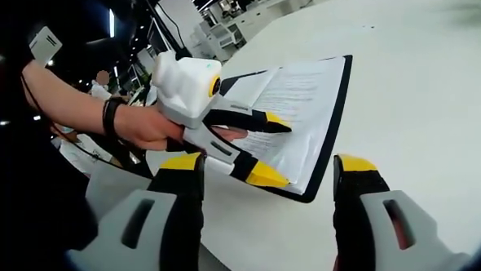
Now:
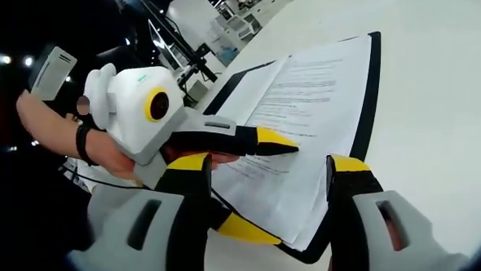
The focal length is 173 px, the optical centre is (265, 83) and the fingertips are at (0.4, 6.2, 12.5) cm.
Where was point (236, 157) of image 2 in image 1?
[246, 135]
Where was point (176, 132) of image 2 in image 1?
[213, 109]
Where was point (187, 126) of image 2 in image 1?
[219, 106]
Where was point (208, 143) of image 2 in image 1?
[231, 120]
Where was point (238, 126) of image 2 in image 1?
[252, 109]
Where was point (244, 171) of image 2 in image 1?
[248, 147]
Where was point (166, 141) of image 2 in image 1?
[206, 115]
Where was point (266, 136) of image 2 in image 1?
[272, 118]
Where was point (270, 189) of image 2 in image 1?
[272, 156]
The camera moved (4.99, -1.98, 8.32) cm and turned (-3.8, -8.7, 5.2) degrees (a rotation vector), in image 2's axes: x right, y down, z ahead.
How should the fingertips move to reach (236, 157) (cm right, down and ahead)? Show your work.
Match in image 1: (246, 135)
Lens distortion: small
With the camera's turn undone = (246, 135) rotated by (3.8, 8.7, -5.2) degrees = (277, 123)
Disparity in x = 277 - 236 = 41 px
Pixels from centre = 277 - 265 = 12 px
Depth = (focal length * move right - pixels from centre * move ahead) / disparity = (173 * 4.99 - 12 * 8.32) / 41 = (863.27 - 99.84) / 41 = 763.43 / 41 = 18.6 cm
Right of the camera ~ -3.4 cm
Down from the camera ~ 8.7 cm
Offset = (right, down, depth) - fingertips = (-3.4, 8.7, 18.6) - (0.4, 6.2, 12.5) = (-3.8, 2.5, 6.1) cm
Would the fingertips close on that exact spot? no
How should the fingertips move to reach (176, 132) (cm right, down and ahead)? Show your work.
Match in image 1: (213, 109)
Lens distortion: too large to triangulate
Depth ~ 14.8 cm
Right of the camera ~ -8.7 cm
Down from the camera ~ 4.8 cm
Offset = (right, down, depth) - fingertips = (-8.7, 4.8, 14.8) - (0.4, 6.2, 12.5) = (-9.1, -1.4, 2.3) cm
Would the fingertips close on that exact spot? no
